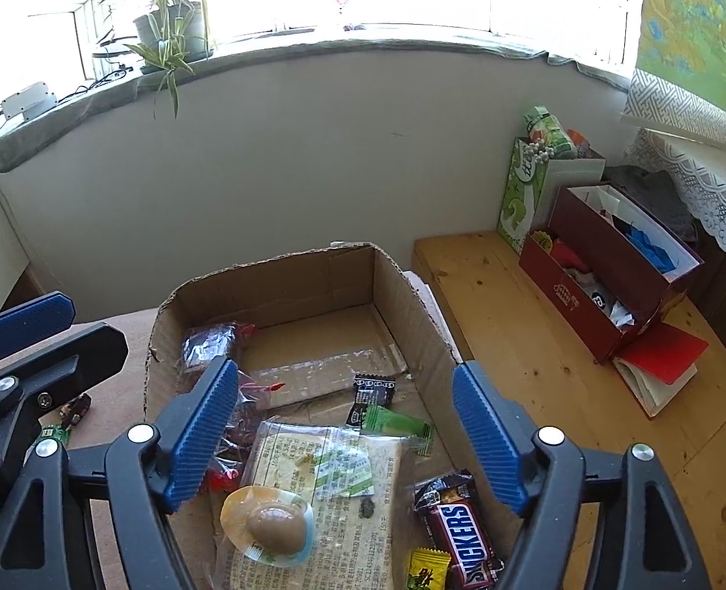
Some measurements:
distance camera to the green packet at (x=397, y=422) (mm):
211
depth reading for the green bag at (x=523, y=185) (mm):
664
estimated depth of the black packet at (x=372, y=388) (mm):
233
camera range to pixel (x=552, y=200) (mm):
633
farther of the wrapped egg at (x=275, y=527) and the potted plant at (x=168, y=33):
potted plant
